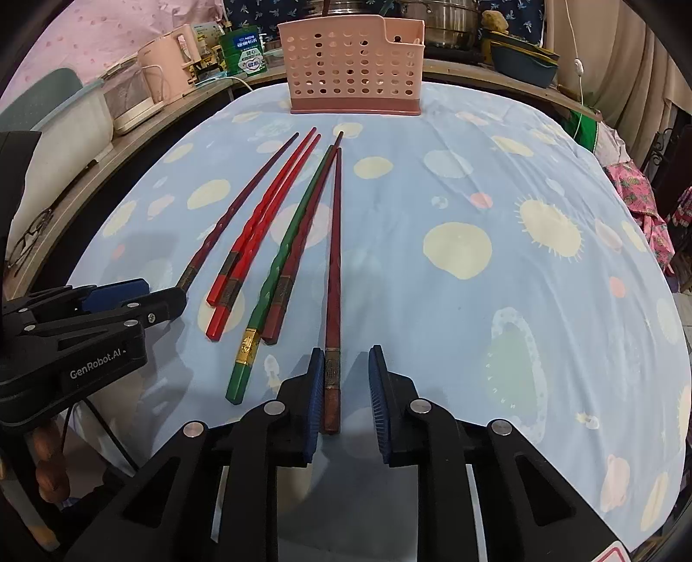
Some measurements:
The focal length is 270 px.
A string stretched from the surface at column 384, row 263 to the surface at column 265, row 325 would measure 3.0 inches.
A string stretched from the surface at column 405, row 386 to the surface at column 199, row 386 would measure 4.2 inches.
A string stretched from the surface at column 153, row 450 to the surface at column 136, row 334 would measure 3.1 inches.
Of the two, the surface at column 384, row 263 and the surface at column 199, row 386, the farther is the surface at column 384, row 263.
Measured from the camera, the surface at column 187, row 266 is 6.5 inches away.
Along the camera's viewing axis, the surface at column 136, row 334 is 3.1 inches out.
Comparing the surface at column 265, row 325 and the surface at column 405, row 386, the more distant object is the surface at column 265, row 325.
The surface at column 153, row 450 sits 3.9 inches from the camera.
